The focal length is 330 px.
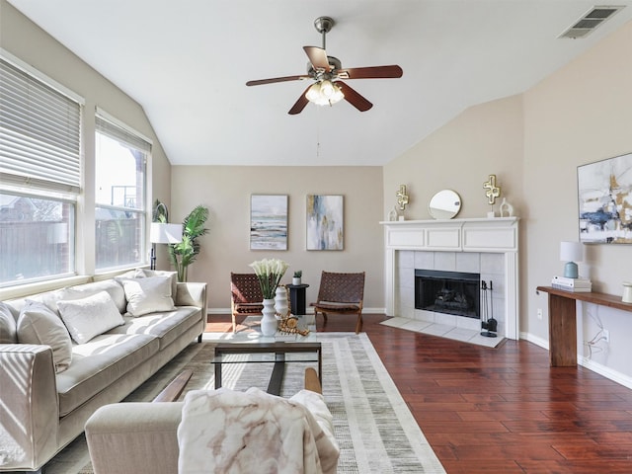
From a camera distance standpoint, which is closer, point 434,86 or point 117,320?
point 117,320

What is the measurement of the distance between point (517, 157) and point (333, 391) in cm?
366

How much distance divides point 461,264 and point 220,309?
3.91 m

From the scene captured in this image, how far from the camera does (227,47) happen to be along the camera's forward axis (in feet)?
10.8

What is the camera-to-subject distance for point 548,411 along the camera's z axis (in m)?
2.48

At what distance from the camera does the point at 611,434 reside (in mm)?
2191

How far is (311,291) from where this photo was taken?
5.63m

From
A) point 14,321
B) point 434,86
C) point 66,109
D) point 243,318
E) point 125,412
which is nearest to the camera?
point 125,412

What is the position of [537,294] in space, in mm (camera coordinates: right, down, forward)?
(2712, 707, 4008)

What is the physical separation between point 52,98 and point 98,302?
1926 millimetres

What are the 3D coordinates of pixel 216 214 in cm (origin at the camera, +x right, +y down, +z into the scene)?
(-169, -38, 557)

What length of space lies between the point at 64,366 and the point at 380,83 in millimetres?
4003

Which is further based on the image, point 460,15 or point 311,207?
point 311,207

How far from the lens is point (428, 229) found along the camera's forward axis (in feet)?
16.2

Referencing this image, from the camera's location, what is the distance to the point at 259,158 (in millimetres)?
5449

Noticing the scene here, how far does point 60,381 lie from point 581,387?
3.97 m

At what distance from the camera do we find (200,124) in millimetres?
4707

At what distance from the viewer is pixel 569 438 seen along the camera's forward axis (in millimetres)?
2145

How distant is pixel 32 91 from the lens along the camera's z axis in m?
2.79

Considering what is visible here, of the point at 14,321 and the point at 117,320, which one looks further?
the point at 117,320

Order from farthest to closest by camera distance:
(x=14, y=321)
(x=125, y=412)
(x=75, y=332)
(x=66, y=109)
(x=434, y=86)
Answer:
(x=434, y=86), (x=66, y=109), (x=75, y=332), (x=14, y=321), (x=125, y=412)

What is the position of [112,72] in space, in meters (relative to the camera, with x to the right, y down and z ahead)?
(-2.25, -1.81, 3.62)

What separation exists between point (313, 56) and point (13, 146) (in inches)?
97.8
